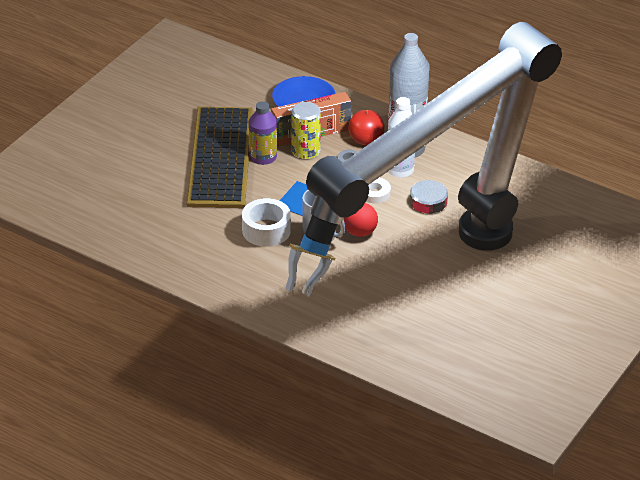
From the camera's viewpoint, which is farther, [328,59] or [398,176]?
[328,59]

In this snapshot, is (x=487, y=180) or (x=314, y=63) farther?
(x=314, y=63)

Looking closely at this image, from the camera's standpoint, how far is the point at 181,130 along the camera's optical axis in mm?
4951

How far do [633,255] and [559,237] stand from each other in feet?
0.549

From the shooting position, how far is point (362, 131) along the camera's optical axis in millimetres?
4863

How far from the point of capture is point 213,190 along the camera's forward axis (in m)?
4.758

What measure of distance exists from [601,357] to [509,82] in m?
0.600

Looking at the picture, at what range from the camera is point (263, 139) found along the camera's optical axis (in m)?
4.809

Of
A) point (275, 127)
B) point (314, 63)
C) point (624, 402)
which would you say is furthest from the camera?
point (314, 63)

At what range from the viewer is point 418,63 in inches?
185.98

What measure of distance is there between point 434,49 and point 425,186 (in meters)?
1.577

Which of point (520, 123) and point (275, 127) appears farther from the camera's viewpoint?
point (275, 127)

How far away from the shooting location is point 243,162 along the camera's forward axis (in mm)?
4835

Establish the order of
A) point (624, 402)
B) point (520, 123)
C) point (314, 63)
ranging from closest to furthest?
1. point (520, 123)
2. point (624, 402)
3. point (314, 63)

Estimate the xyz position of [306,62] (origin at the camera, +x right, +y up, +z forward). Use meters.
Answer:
(-0.040, 0.519, 6.202)

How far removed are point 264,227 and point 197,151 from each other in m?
0.345

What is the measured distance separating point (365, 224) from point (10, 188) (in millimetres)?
818

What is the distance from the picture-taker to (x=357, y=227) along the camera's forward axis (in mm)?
4624

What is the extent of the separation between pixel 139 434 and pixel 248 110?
81.5cm

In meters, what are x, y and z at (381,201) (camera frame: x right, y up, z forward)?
(0.138, 0.086, 4.755)

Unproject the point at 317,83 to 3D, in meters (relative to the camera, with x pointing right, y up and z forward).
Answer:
(-0.006, 0.374, 5.065)

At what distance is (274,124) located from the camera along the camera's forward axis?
480.2 cm

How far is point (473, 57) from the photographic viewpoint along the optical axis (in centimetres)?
622.7
